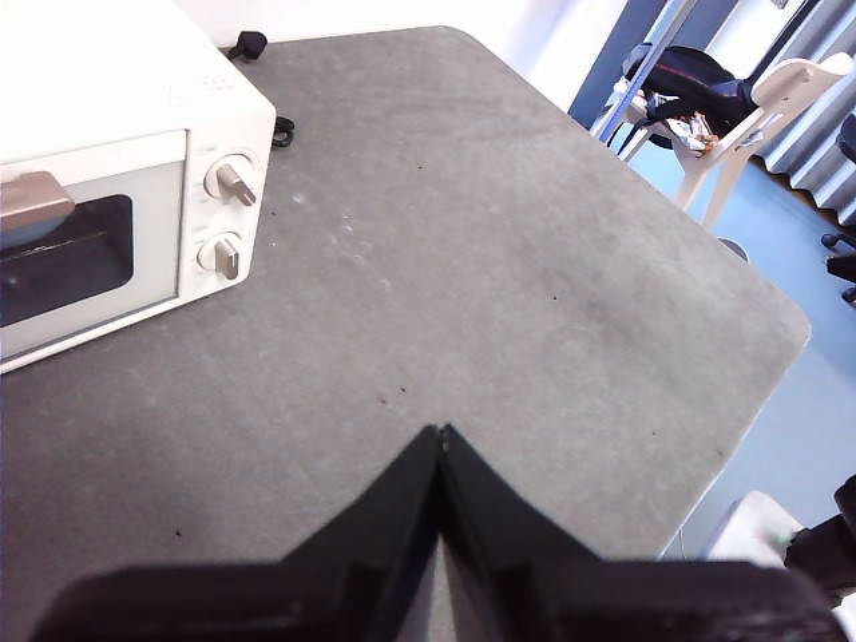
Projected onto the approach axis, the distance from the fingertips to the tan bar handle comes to 21.0 cm.
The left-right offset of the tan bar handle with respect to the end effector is 20.8 cm to the left.
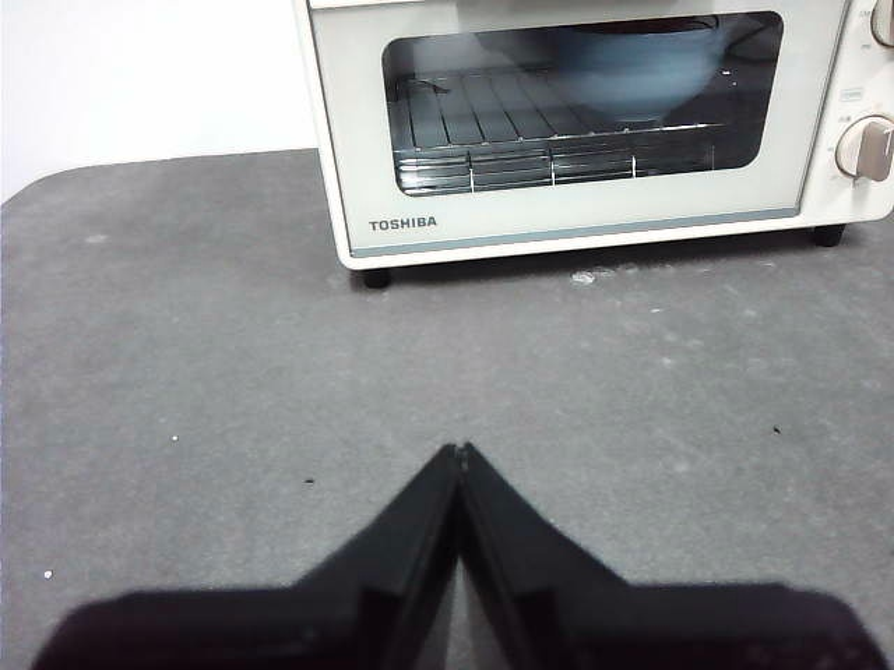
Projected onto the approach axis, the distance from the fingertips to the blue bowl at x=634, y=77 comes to 28.1 cm.
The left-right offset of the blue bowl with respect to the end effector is 9.8 cm to the right.
